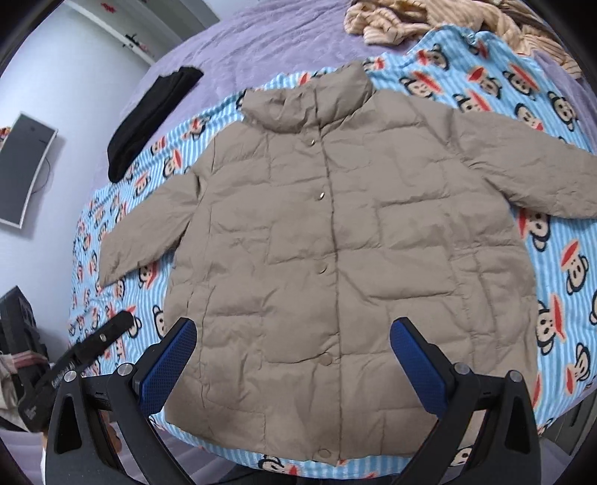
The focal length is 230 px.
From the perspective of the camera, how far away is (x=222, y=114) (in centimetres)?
43.5

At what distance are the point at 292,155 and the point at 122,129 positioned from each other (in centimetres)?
77.3

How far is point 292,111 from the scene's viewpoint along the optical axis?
1.076ft

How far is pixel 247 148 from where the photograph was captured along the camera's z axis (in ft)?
1.164

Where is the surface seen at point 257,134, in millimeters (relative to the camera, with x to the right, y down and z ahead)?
(-61, -208, 354)

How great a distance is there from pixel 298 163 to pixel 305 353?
26.7 cm

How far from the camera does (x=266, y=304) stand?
0.263 metres

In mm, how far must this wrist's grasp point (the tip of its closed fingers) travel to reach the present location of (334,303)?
126

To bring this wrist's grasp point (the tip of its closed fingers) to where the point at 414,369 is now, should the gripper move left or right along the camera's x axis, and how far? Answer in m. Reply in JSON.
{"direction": "right", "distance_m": 0.053}

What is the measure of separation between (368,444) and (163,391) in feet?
0.782

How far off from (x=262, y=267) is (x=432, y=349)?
0.235m

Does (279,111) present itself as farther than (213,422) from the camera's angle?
Yes

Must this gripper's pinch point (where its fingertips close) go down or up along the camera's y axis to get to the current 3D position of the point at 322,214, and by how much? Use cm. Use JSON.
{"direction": "up", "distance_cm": 8.7}

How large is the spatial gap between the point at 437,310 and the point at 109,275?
2.297 ft

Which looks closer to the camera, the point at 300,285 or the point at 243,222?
the point at 300,285

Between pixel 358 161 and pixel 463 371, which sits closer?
pixel 463 371

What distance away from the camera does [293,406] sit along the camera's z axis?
22.5 cm

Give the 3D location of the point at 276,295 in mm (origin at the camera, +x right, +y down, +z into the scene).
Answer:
(-18, 47, 261)

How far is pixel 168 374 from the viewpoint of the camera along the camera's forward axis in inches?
3.14

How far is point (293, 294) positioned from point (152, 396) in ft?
0.663

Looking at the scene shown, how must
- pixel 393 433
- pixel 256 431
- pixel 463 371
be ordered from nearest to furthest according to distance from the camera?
pixel 463 371 < pixel 393 433 < pixel 256 431

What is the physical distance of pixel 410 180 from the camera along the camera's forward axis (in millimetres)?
259

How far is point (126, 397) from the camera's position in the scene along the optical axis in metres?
0.052

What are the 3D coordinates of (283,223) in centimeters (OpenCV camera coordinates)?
(-1.2, -4.1, 30.4)

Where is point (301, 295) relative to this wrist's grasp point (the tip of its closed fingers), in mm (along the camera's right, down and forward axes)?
(9, 9, 127)

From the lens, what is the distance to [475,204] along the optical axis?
8.32 inches

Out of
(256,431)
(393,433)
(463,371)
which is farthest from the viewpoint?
(256,431)
